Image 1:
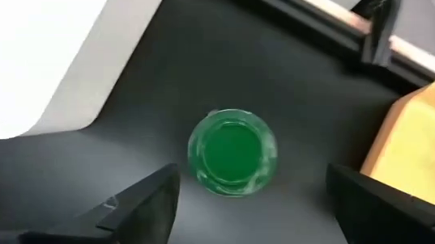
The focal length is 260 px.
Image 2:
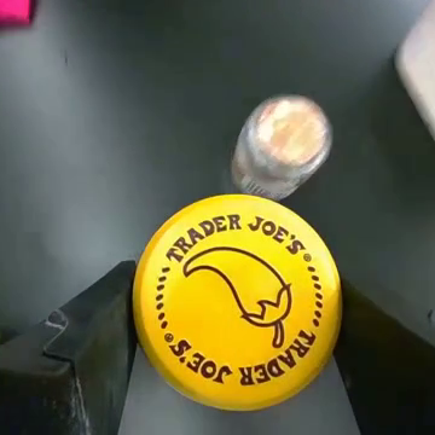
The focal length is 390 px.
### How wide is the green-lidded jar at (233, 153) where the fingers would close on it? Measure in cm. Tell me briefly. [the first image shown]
About 4.6 cm across.

